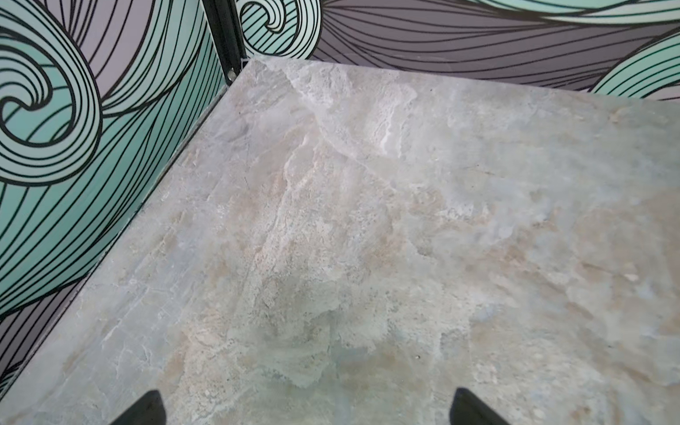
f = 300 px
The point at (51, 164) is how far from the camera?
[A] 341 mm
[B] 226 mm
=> B
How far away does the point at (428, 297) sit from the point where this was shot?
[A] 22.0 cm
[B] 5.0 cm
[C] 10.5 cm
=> A
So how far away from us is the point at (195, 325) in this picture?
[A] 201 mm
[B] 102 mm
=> A
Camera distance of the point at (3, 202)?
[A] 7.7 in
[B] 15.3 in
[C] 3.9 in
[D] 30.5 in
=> A
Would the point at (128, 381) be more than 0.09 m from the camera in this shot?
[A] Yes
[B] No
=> A
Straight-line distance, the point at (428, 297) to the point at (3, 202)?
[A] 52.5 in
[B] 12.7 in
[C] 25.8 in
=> B
